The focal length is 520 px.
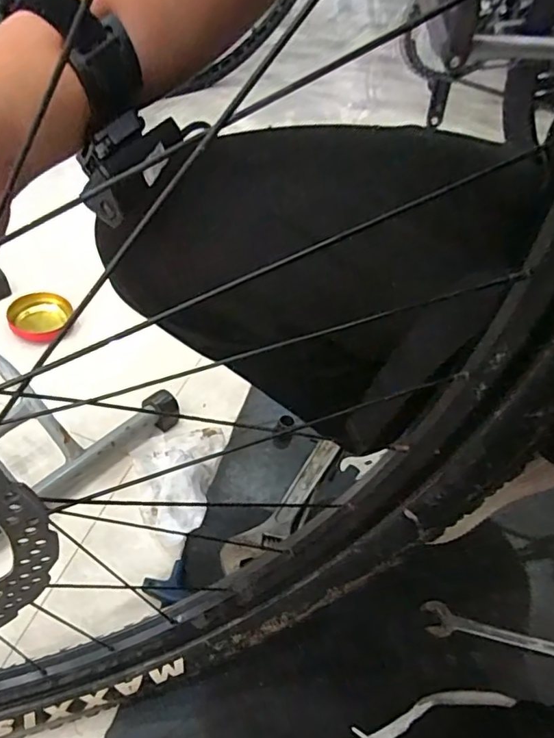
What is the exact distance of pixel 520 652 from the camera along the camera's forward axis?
547 millimetres

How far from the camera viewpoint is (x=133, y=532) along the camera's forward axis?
56.0cm

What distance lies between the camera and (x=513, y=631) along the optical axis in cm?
56.5

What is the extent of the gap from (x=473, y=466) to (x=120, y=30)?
0.303 metres

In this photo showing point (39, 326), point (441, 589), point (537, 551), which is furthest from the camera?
point (39, 326)

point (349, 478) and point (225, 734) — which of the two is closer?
point (225, 734)

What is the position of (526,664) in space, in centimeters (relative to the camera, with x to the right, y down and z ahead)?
(25.3, 31.0, 54.0)

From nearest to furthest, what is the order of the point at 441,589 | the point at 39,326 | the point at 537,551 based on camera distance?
1. the point at 441,589
2. the point at 537,551
3. the point at 39,326

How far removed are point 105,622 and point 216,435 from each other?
285mm

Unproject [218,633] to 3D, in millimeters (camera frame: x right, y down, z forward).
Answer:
(-47, 220, 392)

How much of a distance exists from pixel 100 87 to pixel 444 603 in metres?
0.558

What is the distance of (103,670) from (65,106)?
0.396m

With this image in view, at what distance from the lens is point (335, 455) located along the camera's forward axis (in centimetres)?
67.6

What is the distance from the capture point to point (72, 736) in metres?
0.393

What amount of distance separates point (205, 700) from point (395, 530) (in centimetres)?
26.6

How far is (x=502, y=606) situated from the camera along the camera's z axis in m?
0.586

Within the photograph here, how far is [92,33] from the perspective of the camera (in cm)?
29.1

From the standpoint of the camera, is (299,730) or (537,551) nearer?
(299,730)

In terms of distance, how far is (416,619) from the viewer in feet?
1.787

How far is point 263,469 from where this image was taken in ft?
2.210

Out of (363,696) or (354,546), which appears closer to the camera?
(354,546)

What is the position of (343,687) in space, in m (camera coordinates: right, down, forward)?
(0.065, 0.312, 0.471)

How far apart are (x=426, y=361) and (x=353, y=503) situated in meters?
0.247
